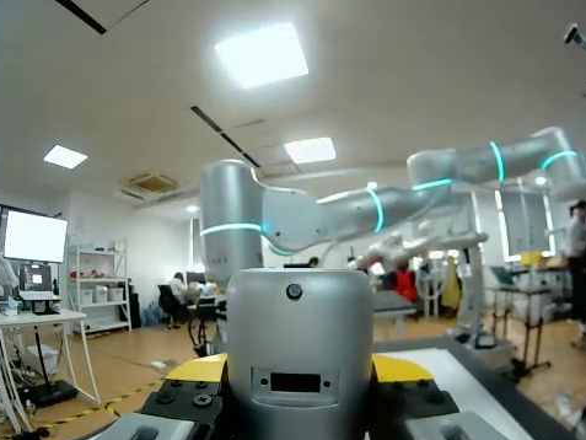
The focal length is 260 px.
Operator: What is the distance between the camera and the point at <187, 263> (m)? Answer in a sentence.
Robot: The point at <187, 263> lies at roughly 5.77 metres from the camera.
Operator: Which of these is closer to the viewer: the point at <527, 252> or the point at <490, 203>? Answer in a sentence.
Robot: The point at <527, 252> and the point at <490, 203> differ in depth, and the closer of them is the point at <527, 252>.
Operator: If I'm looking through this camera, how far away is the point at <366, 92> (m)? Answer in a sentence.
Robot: The z-distance from the camera to the point at <366, 92> is 2.27 metres.
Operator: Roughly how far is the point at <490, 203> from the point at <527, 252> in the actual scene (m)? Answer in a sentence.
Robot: The straight-line distance between the point at <490, 203> and the point at <527, 252> is 1.38 metres.
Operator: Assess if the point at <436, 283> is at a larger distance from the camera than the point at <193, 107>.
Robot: Yep.
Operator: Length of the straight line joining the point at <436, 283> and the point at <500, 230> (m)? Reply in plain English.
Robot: Straight-line distance, the point at <436, 283> to the point at <500, 230>: 1.84 metres.
